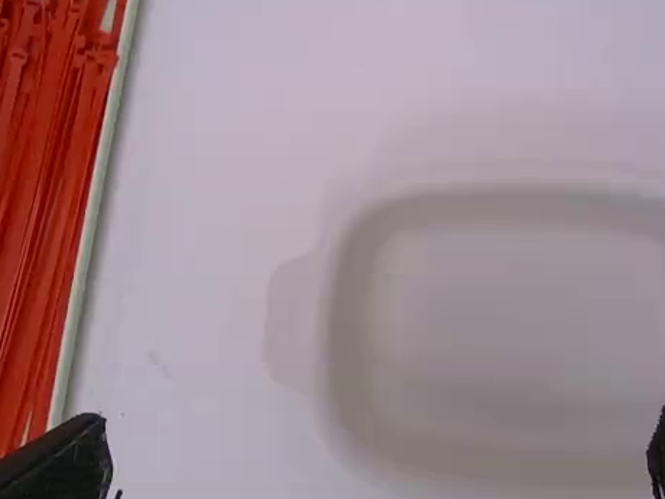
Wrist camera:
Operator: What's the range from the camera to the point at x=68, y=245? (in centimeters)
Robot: 33.5 cm.
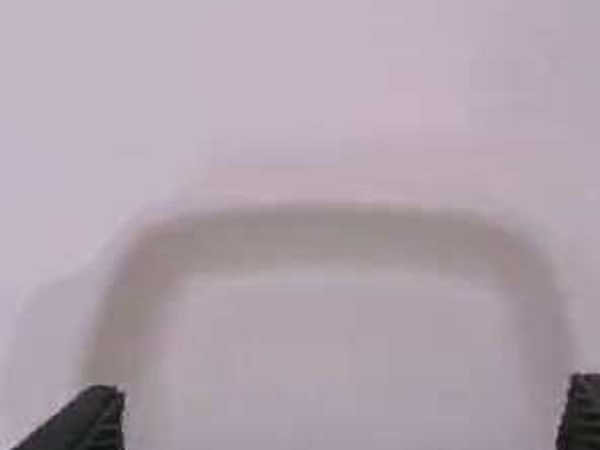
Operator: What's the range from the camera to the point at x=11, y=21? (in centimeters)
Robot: 44.7 cm.
